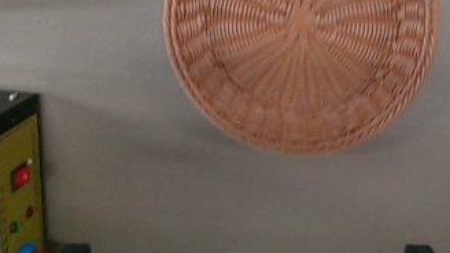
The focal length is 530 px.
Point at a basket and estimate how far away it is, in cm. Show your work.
Location: (302, 14)
Opposite edges: (165, 16), (439, 16)
Size in the image = 439 − 165 = 274 px
True size ≈ 29.1 cm
Depth = focal length × true size ÷ size in the image = 530 × 29.1 ÷ 274 = 56.3 cm
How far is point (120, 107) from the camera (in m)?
0.658
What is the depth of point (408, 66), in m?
0.586
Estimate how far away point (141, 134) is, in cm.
66.6
